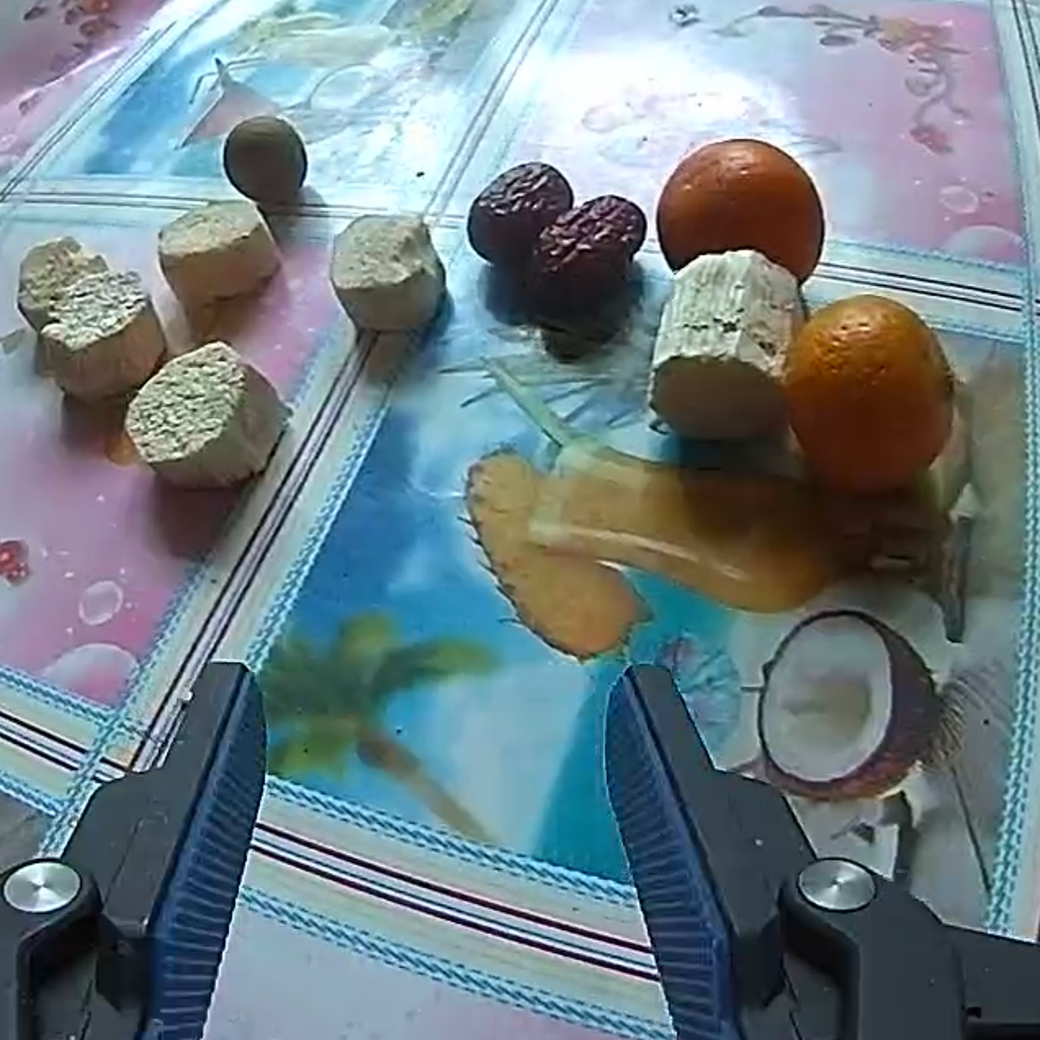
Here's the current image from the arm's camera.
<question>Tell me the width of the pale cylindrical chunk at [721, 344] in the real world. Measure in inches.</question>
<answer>0.9 in</answer>
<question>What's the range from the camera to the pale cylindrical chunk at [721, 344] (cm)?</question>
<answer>16.8 cm</answer>
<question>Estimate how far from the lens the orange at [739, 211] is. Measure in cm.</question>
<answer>18.7 cm</answer>
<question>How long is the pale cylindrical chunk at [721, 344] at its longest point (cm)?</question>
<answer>3.6 cm</answer>
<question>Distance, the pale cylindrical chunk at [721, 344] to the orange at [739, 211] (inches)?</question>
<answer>1.4 in</answer>
